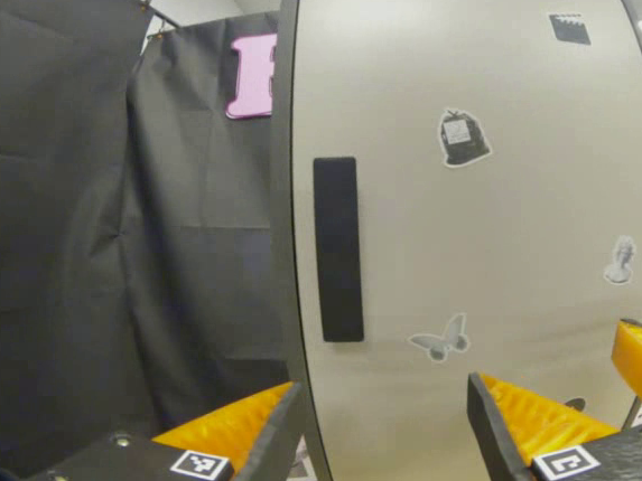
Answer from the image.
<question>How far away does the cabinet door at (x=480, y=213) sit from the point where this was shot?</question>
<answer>25.9 cm</answer>
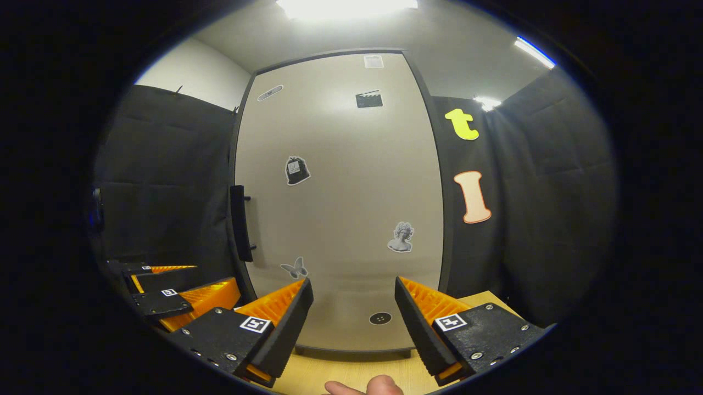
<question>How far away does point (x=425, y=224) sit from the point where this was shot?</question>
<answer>24.5 cm</answer>
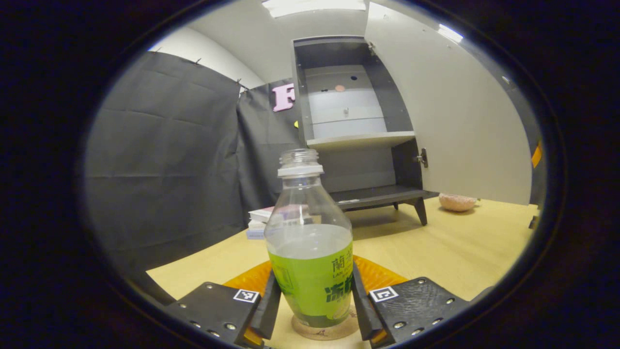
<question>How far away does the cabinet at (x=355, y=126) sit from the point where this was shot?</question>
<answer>70.8 cm</answer>
